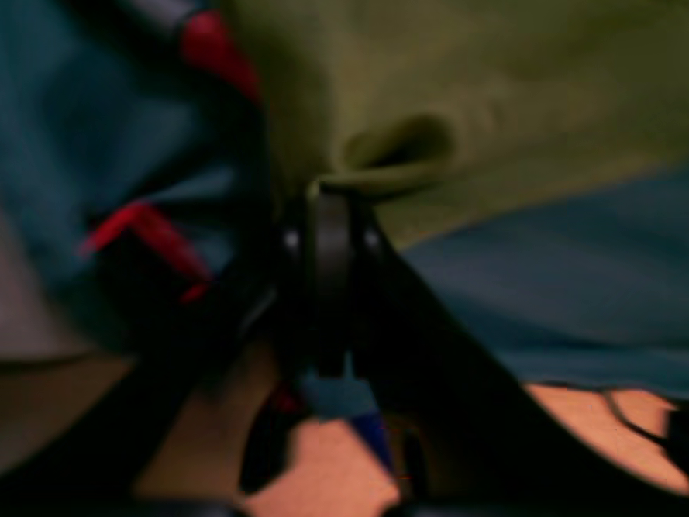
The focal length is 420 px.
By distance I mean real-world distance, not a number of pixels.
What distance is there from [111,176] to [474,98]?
11.4 cm

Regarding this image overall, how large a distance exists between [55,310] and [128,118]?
0.075 m

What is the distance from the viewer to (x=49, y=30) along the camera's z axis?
12.2 cm

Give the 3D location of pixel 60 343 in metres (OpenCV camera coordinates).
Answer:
(-0.105, 0.032, 0.150)

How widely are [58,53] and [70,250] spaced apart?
5.9 cm

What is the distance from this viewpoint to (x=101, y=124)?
0.130 meters

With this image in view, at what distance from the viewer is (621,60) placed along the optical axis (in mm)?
128

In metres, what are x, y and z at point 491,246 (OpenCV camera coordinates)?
(0.047, -0.004, 0.136)

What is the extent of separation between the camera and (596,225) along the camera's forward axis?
5.46 inches

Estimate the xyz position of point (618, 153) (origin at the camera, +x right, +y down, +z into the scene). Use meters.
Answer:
(0.085, -0.033, 0.134)

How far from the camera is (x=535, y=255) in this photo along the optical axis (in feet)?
0.454

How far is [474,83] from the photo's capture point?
125mm

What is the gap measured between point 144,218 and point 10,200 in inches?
1.48

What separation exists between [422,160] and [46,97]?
11.4 centimetres

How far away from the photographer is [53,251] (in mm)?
125

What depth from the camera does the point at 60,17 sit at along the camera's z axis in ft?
0.403

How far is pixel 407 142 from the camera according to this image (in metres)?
0.122

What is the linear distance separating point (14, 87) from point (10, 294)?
7.4cm
